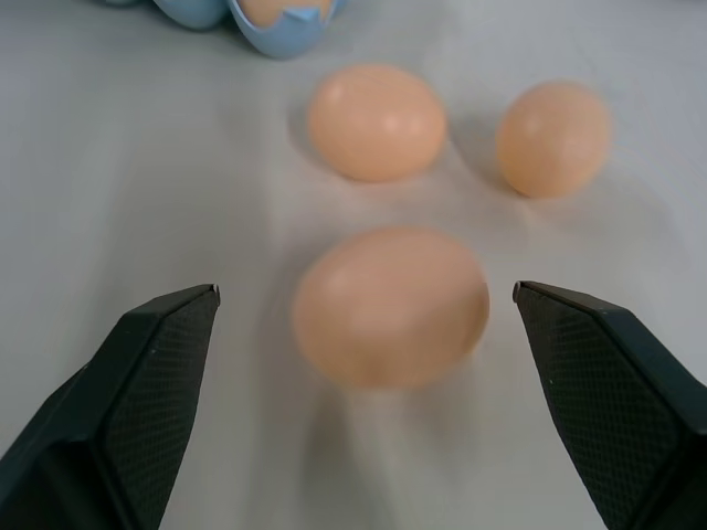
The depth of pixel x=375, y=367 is 4.5 inches.
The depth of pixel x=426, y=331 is 4.3 inches.
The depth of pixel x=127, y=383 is 2.4 inches.
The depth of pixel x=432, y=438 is 4.7 inches.
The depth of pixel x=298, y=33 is 8.1 inches.
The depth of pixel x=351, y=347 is 4.4 inches.
